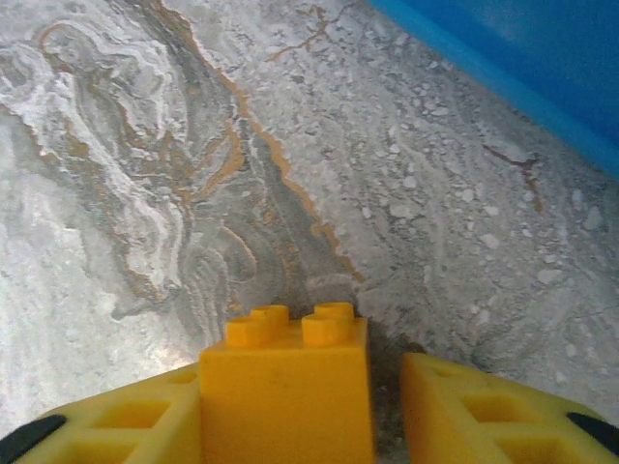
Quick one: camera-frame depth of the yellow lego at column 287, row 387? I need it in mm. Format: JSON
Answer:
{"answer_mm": 69}
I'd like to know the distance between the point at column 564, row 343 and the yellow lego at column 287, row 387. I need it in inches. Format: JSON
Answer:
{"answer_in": 2.7}
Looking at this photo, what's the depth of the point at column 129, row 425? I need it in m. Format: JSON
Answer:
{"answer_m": 0.072}
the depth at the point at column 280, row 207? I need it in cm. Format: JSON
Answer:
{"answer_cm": 10.3}
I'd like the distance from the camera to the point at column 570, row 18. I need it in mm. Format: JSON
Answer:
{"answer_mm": 87}
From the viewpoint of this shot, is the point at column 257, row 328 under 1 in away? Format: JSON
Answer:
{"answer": false}
